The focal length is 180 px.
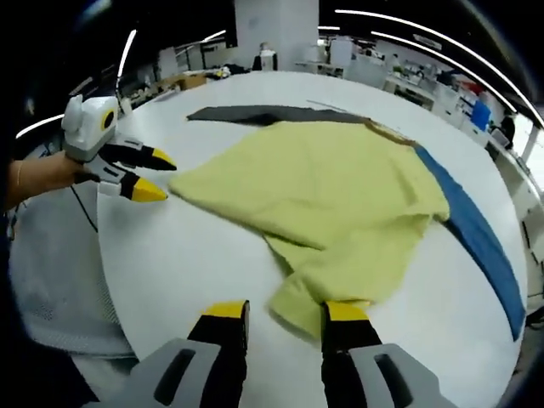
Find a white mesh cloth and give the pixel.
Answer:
(51,255)

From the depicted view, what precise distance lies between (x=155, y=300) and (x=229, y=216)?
11.6 cm

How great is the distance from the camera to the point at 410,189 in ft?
0.619

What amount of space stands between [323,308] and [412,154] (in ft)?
1.026

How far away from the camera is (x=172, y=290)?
0.437 ft

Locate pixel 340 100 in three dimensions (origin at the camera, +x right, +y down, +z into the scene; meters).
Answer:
(0.176, -0.352, 0.435)

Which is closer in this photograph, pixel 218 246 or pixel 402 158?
pixel 218 246

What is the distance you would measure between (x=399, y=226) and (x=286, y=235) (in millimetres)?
121

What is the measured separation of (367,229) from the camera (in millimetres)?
161

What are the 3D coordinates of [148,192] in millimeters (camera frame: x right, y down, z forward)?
(-158, -31, 170)

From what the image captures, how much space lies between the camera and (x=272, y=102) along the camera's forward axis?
41.5 centimetres

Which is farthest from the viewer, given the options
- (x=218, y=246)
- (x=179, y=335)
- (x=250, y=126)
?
(x=250, y=126)

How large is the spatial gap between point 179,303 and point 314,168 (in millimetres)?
212

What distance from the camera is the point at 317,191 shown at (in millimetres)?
197

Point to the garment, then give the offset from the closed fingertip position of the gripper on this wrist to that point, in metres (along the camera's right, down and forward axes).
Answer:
(332, 191), offset (0.046, -0.085, 0.068)

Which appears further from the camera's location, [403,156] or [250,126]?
[250,126]

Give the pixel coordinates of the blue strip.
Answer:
(476, 237)

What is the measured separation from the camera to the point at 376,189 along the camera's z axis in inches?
7.72

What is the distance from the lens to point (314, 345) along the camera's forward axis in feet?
0.348

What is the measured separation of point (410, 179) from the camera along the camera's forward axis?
0.201 m
